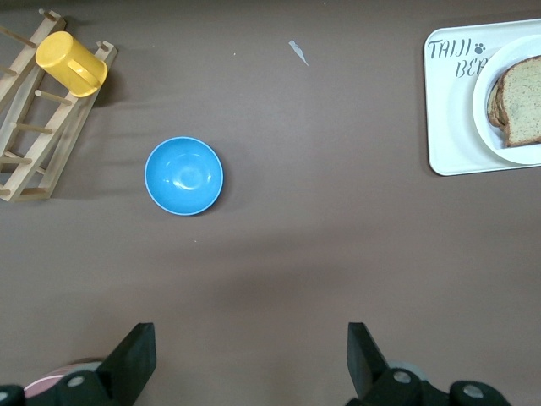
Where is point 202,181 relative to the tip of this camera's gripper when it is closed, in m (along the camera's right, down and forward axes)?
(-0.120, -0.109, 0.439)

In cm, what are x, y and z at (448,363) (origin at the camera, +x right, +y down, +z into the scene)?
(35.9, 32.1, 66.5)

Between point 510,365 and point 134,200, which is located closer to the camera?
point 134,200

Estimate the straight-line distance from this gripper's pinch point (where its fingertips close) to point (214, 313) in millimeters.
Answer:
512

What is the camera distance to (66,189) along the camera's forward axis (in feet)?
2.00

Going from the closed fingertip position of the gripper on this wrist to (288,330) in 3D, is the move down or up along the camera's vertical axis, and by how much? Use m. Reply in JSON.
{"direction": "down", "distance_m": 0.184}

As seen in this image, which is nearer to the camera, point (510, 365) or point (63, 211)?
point (63, 211)

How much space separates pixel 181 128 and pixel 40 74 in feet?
0.88

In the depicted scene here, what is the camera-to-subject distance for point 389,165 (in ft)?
2.03

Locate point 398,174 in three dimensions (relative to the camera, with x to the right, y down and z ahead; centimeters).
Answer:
(23.8, -6.1, 62.1)

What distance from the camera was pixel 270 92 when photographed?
59.8cm

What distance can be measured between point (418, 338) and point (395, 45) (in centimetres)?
57.0

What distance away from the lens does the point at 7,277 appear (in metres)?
0.63

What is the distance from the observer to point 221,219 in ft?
2.04

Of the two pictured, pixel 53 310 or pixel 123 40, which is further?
pixel 53 310

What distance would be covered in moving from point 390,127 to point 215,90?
33.1 centimetres

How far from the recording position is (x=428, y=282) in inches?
25.41

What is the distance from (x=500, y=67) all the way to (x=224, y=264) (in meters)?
0.64

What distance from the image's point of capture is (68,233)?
0.62 m

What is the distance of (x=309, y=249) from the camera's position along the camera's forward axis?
633 mm

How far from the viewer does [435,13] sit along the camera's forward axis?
1.934 ft

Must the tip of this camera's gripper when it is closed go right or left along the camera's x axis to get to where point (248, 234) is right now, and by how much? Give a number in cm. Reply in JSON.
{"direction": "left", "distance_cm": 3.8}

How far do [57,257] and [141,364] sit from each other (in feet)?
2.00

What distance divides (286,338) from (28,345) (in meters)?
0.51

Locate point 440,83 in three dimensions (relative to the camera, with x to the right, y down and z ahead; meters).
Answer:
(0.311, -0.229, 0.603)
